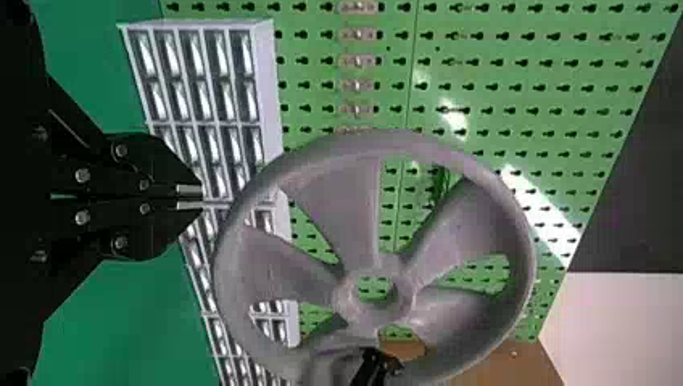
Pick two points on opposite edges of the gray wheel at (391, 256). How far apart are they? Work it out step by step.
True size ≈ 26.9 cm
Endpoints: (214, 259), (533, 255)
Apparent size = √((533 - 214)² + (259 - 255)²) = 319 px
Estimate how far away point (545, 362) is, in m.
1.092
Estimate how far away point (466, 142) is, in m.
0.789
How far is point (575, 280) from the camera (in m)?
1.102
